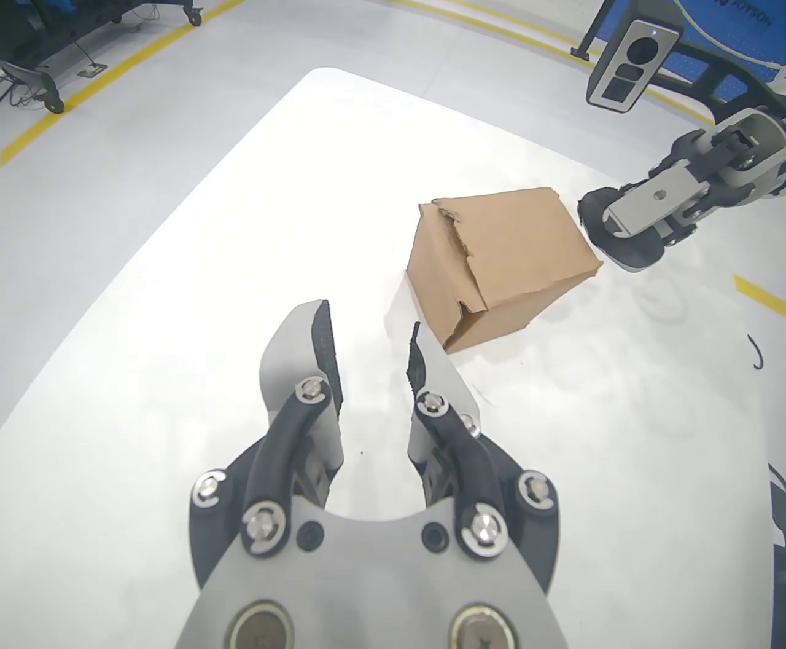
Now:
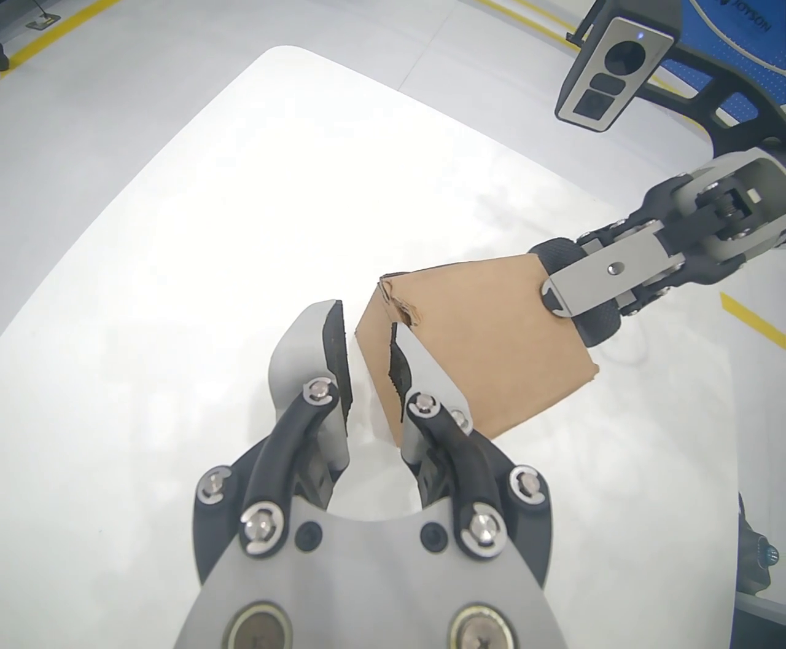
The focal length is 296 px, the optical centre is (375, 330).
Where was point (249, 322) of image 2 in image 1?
[310, 265]
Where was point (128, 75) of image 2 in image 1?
[172, 117]
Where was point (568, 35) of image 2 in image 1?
[573, 50]
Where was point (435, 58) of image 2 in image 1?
[445, 82]
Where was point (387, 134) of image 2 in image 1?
[409, 129]
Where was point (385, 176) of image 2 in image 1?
[410, 160]
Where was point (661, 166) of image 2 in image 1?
hidden
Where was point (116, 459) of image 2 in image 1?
[215, 359]
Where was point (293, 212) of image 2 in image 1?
[339, 188]
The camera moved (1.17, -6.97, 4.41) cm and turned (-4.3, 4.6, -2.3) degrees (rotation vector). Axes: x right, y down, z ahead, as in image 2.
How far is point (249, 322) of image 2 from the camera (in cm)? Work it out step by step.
Match in image 1: (310, 265)
Lens distortion: small
With the camera's turn undone = (310, 265) rotated by (4.3, -4.6, 2.3) degrees = (286, 236)
Shift in y = 236 - 322 = -86 px
Pixels from centre = 236 - 330 = -94 px
Depth = (focal length * move down - pixels from centre * move ahead) / shift = (296 * (-6.97) - (-94) * 4.41) / (-86) = (-2063.12 - (-414.54)) / (-86) = -1648.58 / (-86) = 19.2 cm
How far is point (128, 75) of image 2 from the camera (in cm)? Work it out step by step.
Match in image 1: (172, 117)
Lens distortion: too large to triangulate
Estimated depth ~ 98.3 cm
